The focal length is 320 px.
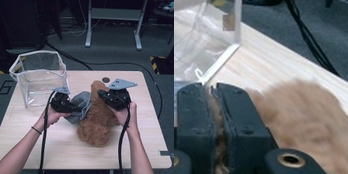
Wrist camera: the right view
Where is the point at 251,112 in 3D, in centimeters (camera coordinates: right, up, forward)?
(-0.3, -0.7, 9.1)

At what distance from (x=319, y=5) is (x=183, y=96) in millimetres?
2020

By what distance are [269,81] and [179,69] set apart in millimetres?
133

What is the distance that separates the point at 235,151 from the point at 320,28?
1824 millimetres

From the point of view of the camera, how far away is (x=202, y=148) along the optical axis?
0.077 m

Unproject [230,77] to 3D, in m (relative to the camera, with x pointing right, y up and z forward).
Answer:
(-0.045, 0.014, 0.474)

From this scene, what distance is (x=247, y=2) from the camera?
1.877m

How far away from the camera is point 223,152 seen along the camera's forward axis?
0.083m

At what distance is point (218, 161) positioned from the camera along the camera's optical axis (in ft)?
0.272

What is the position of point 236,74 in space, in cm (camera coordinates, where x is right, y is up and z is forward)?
(-3.7, 1.9, 48.2)

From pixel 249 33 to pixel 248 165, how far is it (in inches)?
19.56

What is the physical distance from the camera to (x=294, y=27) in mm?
1801

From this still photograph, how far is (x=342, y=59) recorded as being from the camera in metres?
1.687

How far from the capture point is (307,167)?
0.072 metres

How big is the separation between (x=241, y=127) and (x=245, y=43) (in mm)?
466

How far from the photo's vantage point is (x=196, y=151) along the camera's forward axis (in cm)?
7.7

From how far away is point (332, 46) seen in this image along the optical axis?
1.749 metres
